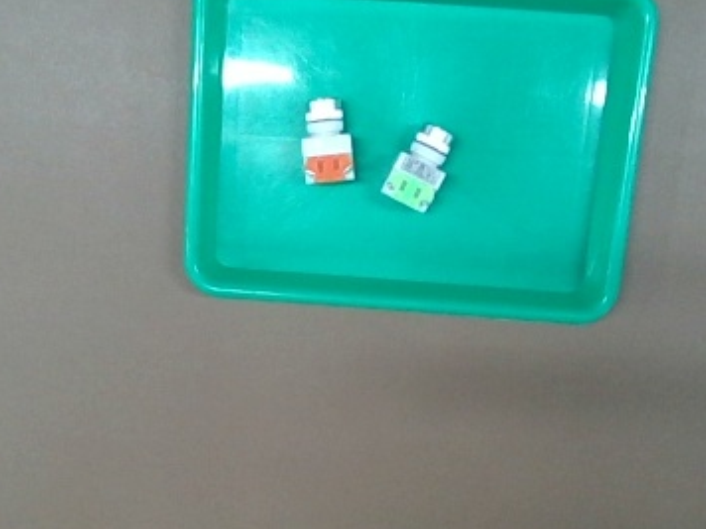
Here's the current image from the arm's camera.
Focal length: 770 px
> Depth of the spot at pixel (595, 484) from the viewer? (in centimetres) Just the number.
65.2
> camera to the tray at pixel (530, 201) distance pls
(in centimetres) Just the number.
61.6
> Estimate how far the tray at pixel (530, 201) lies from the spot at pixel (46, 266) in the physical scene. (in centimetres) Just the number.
39.4
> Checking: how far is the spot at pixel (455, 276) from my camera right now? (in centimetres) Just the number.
62.4
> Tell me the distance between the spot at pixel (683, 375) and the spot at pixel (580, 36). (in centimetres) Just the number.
28.5
